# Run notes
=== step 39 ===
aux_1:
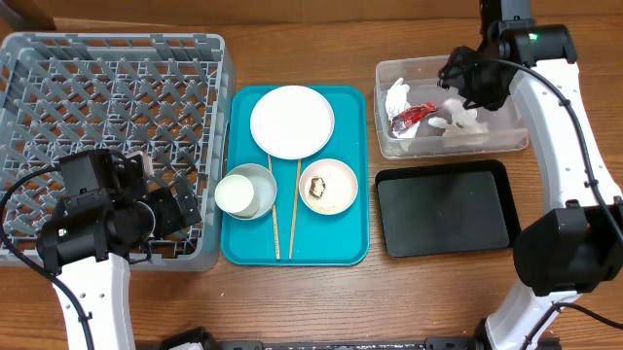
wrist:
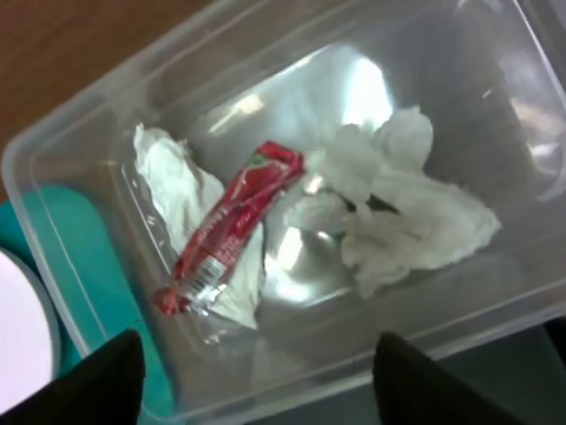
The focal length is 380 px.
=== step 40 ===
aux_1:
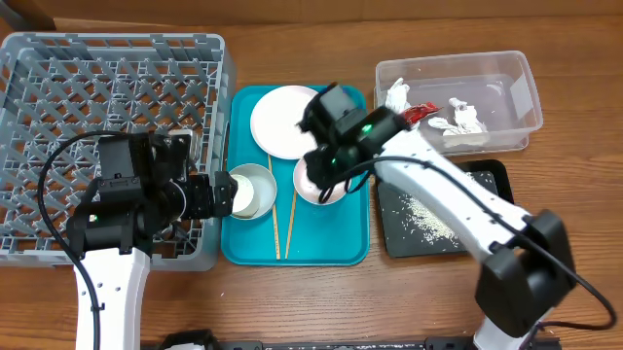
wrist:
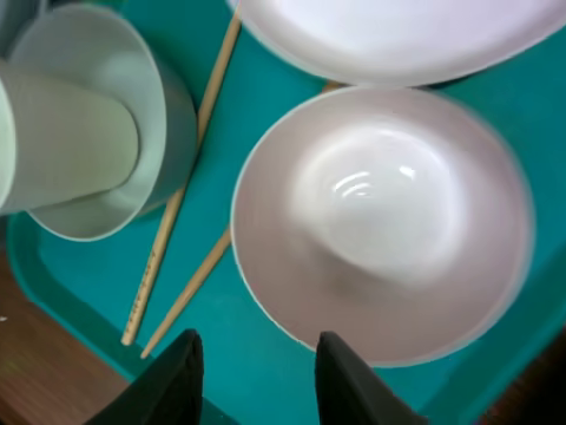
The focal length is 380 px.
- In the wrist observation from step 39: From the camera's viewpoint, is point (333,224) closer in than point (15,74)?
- Yes.
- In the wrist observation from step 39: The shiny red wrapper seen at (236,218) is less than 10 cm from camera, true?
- No.
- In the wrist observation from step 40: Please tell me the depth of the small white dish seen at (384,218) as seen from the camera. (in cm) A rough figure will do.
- It's roughly 19 cm from the lens.
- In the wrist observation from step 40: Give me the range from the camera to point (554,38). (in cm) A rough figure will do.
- I'd estimate 18 cm.
